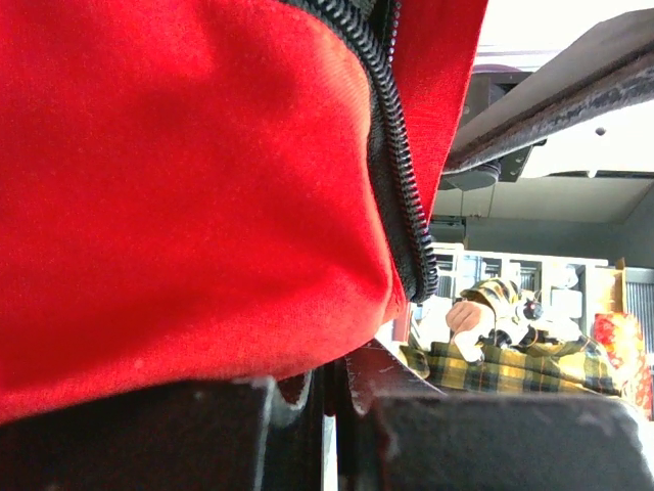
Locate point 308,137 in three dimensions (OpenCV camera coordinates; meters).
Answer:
(-0.003, -0.017, 0.070)

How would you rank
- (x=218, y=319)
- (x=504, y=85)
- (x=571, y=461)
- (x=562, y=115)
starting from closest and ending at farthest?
1. (x=571, y=461)
2. (x=218, y=319)
3. (x=562, y=115)
4. (x=504, y=85)

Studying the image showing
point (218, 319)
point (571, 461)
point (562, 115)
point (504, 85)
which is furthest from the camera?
point (504, 85)

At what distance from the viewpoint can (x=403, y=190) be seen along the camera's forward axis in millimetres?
96

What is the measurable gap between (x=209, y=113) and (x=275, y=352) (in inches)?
1.49

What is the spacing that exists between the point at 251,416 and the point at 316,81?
0.173ft

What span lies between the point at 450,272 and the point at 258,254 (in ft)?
12.321

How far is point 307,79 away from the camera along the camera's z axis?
0.068 meters

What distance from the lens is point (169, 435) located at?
3.1cm

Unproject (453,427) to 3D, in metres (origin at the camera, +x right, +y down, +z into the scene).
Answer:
(0.009, 0.013, 0.031)

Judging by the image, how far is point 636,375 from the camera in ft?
10.959

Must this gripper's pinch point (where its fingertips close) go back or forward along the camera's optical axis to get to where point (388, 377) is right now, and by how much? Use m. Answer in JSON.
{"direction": "back", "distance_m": 0.070}

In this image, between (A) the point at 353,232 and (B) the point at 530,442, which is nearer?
(B) the point at 530,442

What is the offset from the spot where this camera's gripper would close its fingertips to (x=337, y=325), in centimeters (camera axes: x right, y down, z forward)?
(0.0, -0.6, -7.3)

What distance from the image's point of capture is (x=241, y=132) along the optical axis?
66mm

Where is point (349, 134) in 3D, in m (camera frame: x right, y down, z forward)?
(0.004, -0.019, 0.074)

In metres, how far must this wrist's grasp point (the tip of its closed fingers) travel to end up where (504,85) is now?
0.277

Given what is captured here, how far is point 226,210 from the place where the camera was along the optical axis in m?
0.069

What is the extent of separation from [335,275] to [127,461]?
0.051m

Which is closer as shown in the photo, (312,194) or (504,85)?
(312,194)

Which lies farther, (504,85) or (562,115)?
(504,85)

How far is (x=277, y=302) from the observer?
7.2 centimetres

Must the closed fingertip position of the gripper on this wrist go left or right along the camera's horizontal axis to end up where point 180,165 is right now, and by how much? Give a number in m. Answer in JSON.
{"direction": "left", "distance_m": 0.023}

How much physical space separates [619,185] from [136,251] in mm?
4697

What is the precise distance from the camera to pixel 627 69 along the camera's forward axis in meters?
0.097

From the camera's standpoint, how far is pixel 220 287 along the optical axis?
70 mm
